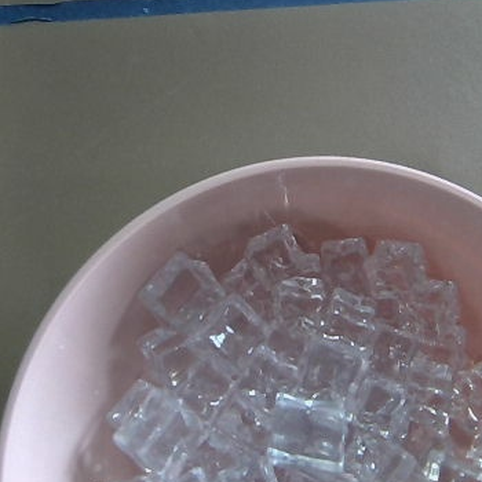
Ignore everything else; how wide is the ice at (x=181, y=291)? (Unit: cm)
Just about 2.8 centimeters.
